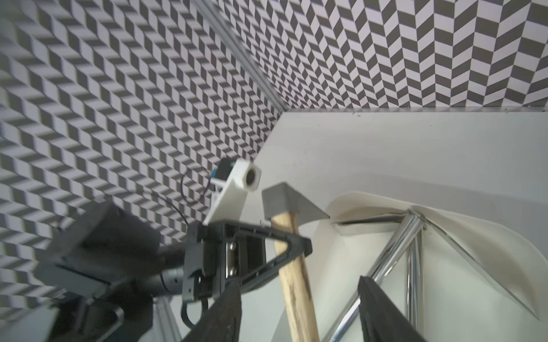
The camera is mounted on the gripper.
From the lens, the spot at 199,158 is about twenty-five inches away.
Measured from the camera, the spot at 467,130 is fourteen inches away.
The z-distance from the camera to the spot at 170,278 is eight inches.
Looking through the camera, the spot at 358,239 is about fourteen inches away.
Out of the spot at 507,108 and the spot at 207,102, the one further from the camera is the spot at 207,102.
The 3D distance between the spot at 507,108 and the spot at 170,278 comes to twenty-two inches.
